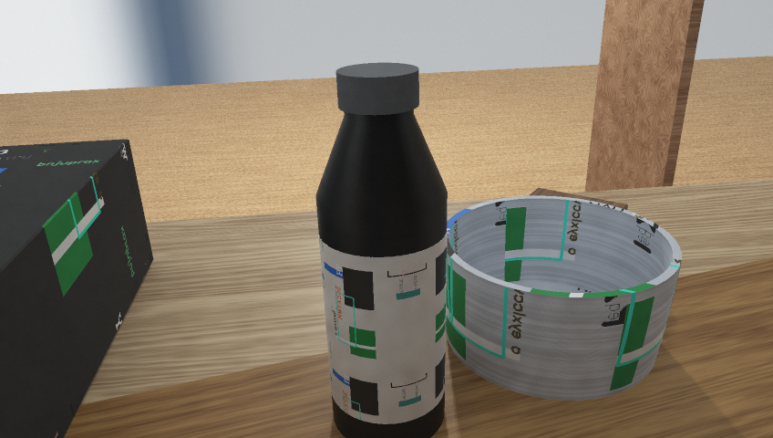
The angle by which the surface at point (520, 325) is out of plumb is 3°.
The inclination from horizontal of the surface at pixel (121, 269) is 90°.
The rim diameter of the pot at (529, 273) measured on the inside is 110 millimetres.
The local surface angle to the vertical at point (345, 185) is 22°.
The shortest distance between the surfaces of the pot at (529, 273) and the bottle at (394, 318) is 21 millimetres.
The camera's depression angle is 24°.
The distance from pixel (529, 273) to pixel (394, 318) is 171 millimetres.
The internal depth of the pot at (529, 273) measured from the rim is 55 millimetres.
